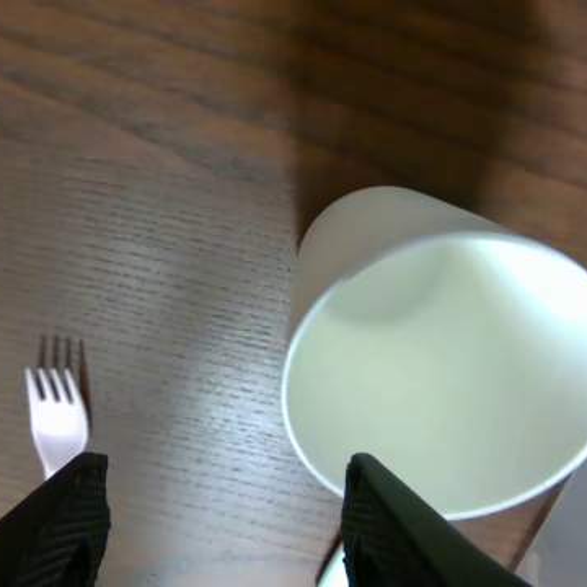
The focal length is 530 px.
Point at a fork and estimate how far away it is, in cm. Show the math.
Location: (57, 413)
Edge pixels: (29, 409), (83, 402)
Size in pixels = sqrt((83 - 29)**2 + (409 - 402)**2) = 54 px
Actual size ~ 2.5 cm
Depth = focal length * actual size / size in pixels = 530 * 2.5 / 54 = 24.5 cm
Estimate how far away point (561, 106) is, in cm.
16.9
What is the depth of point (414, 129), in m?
0.17
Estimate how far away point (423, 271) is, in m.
0.19
